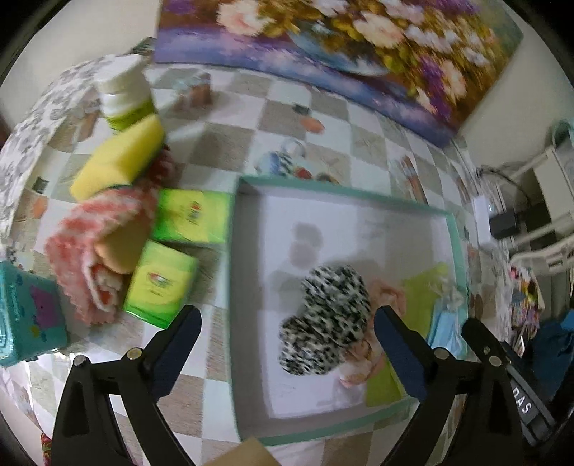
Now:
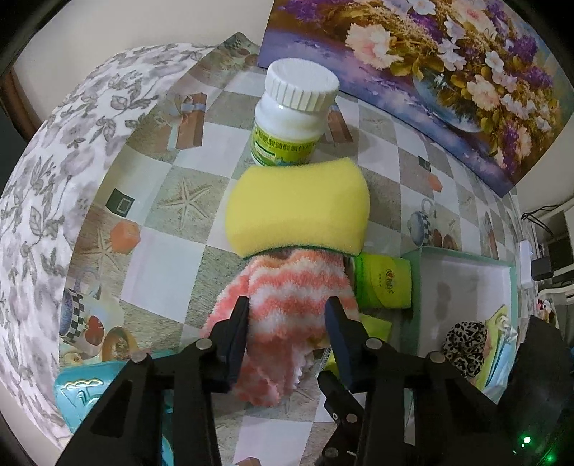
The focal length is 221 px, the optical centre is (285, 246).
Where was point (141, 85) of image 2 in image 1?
[71, 97]
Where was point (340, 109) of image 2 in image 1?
[211, 81]
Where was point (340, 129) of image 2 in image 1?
[201, 96]
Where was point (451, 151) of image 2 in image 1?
[356, 99]
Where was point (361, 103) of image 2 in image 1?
[241, 71]
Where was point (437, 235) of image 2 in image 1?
[303, 174]
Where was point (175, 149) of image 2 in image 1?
[76, 142]
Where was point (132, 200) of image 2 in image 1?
[46, 182]
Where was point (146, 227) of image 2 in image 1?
[51, 198]
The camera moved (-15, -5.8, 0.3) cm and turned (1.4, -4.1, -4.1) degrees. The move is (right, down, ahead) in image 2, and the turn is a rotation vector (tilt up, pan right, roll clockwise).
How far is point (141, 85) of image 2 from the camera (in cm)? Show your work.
In image 1: (71, 97)
Lens distortion: too large to triangulate
Depth: about 20.9 cm
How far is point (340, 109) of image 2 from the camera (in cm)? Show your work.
In image 1: (211, 81)
Lens distortion: too large to triangulate
Depth: about 25.6 cm
